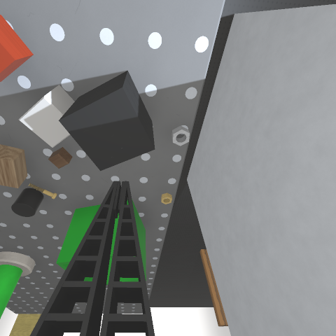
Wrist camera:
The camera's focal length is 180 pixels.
the bolt near (44, 191) observed depth	24.6cm
the cube near (110, 122) or the block near (60, 157) in front	The cube
straight-line distance the bolt near (44, 191) to the cube near (110, 122)	19.0cm
z offset the spot at (216, 246) from the spot at (7, 120)	74.1cm
estimated depth of the nut near (182, 139)	22.2cm
